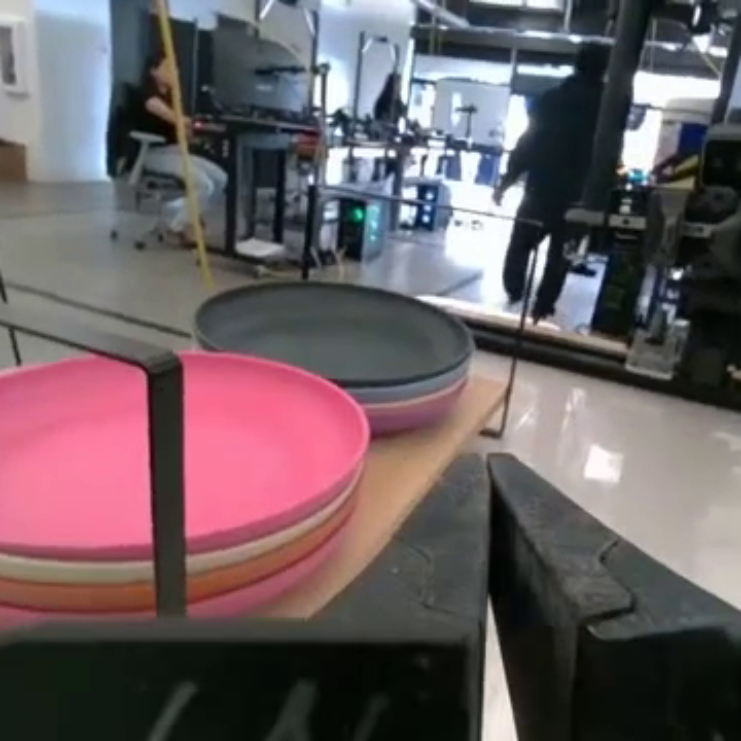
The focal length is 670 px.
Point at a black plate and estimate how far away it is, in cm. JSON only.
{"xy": [353, 332], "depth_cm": 50.9}
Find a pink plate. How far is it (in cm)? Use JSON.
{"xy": [5, 464], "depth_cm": 27.1}
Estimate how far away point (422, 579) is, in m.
0.065
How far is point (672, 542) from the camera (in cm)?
44.3
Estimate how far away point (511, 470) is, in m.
0.098
